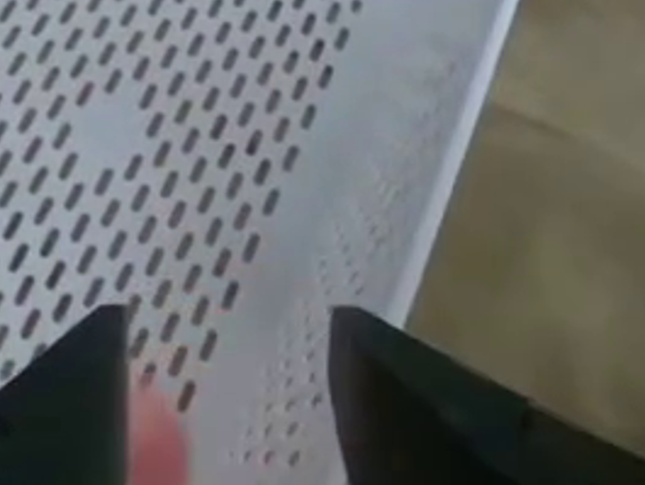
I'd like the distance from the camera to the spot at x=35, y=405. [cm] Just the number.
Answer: 7.3
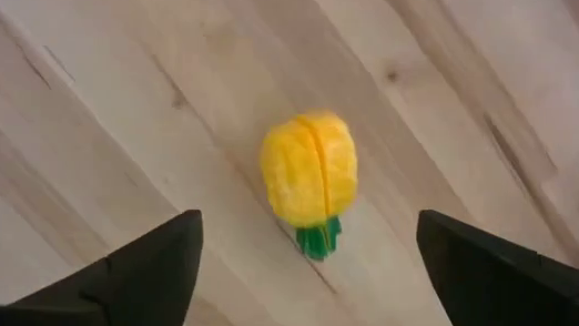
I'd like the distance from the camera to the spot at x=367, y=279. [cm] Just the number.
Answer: 22.2
